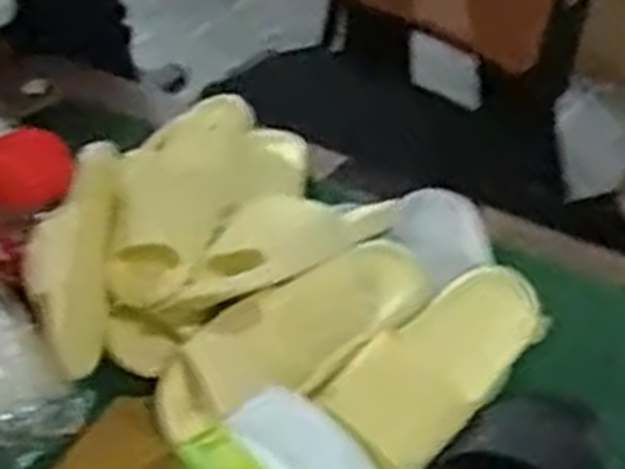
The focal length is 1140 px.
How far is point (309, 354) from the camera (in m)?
0.941
